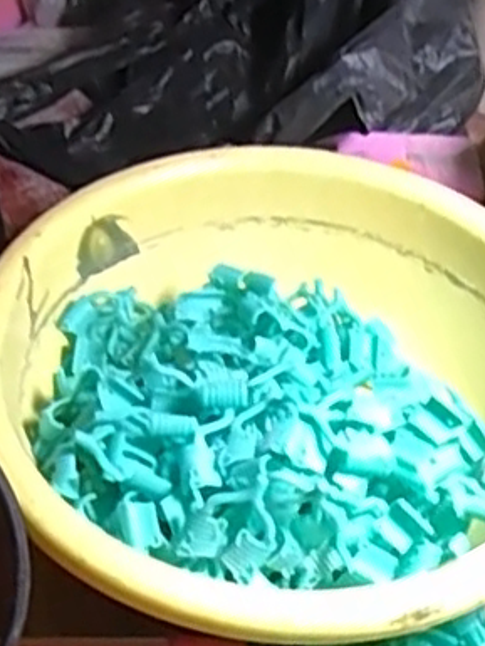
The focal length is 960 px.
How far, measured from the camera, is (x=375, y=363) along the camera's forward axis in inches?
15.91

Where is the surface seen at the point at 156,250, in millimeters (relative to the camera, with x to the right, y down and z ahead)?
(-39, -33, 442)

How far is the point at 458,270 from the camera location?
42.4 centimetres

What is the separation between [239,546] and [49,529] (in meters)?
0.06

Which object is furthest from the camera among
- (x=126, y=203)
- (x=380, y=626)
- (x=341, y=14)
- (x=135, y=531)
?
(x=341, y=14)

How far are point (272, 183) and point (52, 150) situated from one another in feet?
0.57

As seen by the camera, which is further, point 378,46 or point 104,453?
point 378,46

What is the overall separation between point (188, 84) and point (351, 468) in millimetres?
298

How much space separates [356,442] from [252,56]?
29.9 centimetres

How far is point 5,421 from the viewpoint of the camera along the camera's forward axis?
322 millimetres

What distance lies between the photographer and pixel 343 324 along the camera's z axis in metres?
0.41

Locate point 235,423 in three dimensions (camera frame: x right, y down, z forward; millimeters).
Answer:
(-2, 34, 328)

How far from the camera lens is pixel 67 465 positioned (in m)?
0.32

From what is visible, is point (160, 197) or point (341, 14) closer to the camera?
point (160, 197)

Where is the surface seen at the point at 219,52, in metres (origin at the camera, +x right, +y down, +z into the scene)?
(-0.013, -0.152, 0.547)

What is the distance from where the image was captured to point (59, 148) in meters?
0.55

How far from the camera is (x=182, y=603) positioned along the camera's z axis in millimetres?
277

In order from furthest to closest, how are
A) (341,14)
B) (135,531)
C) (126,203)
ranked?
1. (341,14)
2. (126,203)
3. (135,531)

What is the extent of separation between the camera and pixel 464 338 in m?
0.42

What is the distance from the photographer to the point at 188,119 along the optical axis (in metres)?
0.54

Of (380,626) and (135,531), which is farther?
(135,531)

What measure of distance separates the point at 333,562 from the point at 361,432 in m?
0.04

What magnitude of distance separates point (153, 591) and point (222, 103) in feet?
1.08
